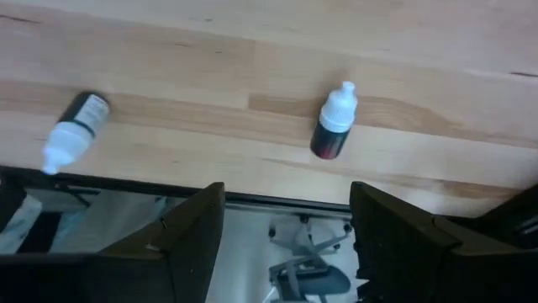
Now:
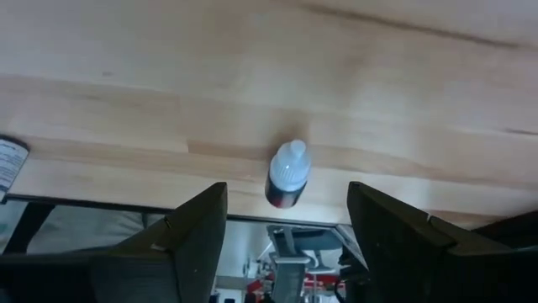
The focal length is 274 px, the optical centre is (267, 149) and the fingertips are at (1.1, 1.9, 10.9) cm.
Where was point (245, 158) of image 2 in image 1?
[295, 115]
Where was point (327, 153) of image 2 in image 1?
[364, 106]
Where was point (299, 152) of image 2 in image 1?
[350, 92]
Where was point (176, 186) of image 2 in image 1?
[226, 155]
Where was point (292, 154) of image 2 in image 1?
[342, 93]
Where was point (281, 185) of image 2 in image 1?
[331, 126]
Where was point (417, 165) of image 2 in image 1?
[440, 118]
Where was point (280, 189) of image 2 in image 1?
[330, 132]
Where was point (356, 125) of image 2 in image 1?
[390, 71]
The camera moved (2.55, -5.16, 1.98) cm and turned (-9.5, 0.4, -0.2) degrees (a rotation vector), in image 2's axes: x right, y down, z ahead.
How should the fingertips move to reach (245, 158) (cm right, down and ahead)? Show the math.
Same point in image 1: (295, 115)
Lens distortion: small
Without the rotation = (295, 115) rotated by (9.5, -0.4, 0.2) degrees = (294, 68)
Parallax in y = 68 - 158 = -90 px
Pixels from centre = 68 - 149 = -81 px
Depth = (focal length × move down - pixels from centre × move ahead) / parallax = (274 × (-5.16) - (-81) × 1.98) / (-90) = (-1413.84 - (-160.38)) / (-90) = -1253.46 / (-90) = 13.9 cm
Right of the camera = (x - centre x) × depth / focal length = (245 - 267) × 13.9 / 274 = -1.1 cm
Down from the camera = (y - centre y) × depth / focal length = (158 - 149) × 13.9 / 274 = 0.5 cm
From the fingertips = (right, down, depth) - fingertips = (-1.1, 0.5, 13.9) - (1.1, 1.9, 10.9) = (-2.2, -1.4, 3.0) cm
Would closing now pinch that exact spot? no
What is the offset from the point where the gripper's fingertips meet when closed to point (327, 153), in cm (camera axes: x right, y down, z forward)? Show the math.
Same point in image 1: (364, 106)
Lens distortion: small
Without the rotation = (364, 106) rotated by (9.5, -0.4, 0.2) degrees = (366, 58)
Parallax in y = 58 - 153 = -95 px
Pixels from centre = 58 - 149 = -91 px
Depth = (focal length × move down - pixels from centre × move ahead) / parallax = (274 × (-5.16) - (-91) × 1.98) / (-95) = (-1413.84 - (-180.18)) / (-95) = -1233.66 / (-95) = 13.0 cm
Right of the camera = (x - centre x) × depth / focal length = (327 - 267) × 13.0 / 274 = 2.8 cm
Down from the camera = (y - centre y) × depth / focal length = (153 - 149) × 13.0 / 274 = 0.2 cm
From the fingertips = (right, down, depth) - fingertips = (2.8, 0.2, 13.0) - (1.1, 1.9, 10.9) = (1.7, -1.7, 2.1) cm
Would closing now pinch that exact spot? no
